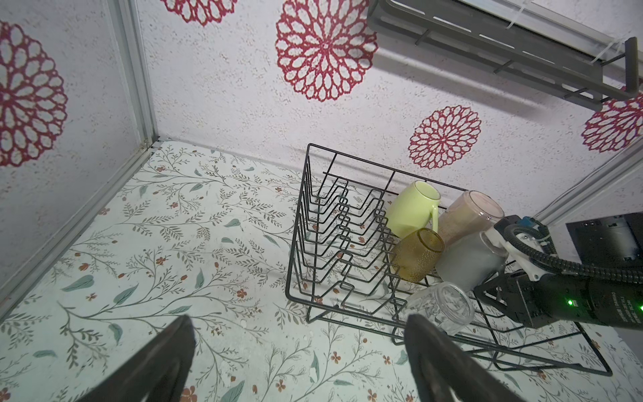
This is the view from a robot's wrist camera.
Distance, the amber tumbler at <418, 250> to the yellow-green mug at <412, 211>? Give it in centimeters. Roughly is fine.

9 cm

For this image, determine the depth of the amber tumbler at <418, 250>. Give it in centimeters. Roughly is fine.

40 cm

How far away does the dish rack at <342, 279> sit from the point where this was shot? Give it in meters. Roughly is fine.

0.41 m

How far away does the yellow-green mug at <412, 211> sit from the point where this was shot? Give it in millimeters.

462 mm

